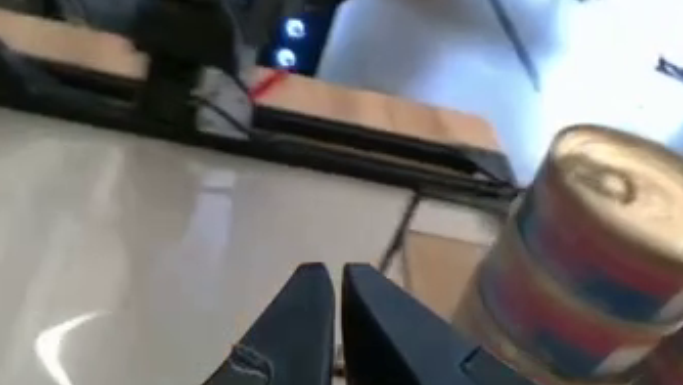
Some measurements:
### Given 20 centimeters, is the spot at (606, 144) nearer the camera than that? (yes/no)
no

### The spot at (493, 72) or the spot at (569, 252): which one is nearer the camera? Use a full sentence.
Comparing the spot at (493, 72) and the spot at (569, 252), the smaller distance from the camera belongs to the spot at (569, 252).

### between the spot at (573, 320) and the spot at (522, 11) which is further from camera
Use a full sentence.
Of the two, the spot at (573, 320) and the spot at (522, 11), the farther is the spot at (522, 11).

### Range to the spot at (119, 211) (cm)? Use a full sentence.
In camera coordinates, the spot at (119, 211) has a depth of 55.7 centimeters.

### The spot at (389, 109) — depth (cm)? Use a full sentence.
The range from the camera to the spot at (389, 109) is 81.3 centimeters.

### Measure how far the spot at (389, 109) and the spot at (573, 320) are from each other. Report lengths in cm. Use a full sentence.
The distance of the spot at (389, 109) from the spot at (573, 320) is about 56.1 centimeters.

